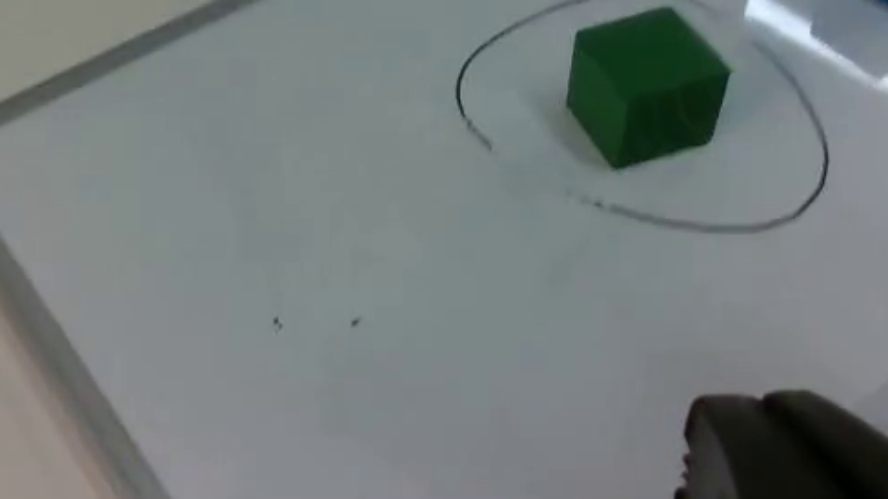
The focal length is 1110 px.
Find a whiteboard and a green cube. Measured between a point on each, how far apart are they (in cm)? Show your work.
Whiteboard: pixel (373, 337), depth ≈ 45.9 cm
Green cube: pixel (648, 81), depth ≈ 48.0 cm
Difference across the image ≈ 16.0 cm
Depth difference = 48.0 - 45.9 = 2.1 cm
Straight-line distance = sqrt(difference across the image^2 + depth difference^2) = sqrt(16.0^2 + 2.1^2) = 16.1 cm
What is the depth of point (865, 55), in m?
0.550
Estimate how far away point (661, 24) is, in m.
0.504
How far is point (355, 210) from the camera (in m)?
0.508
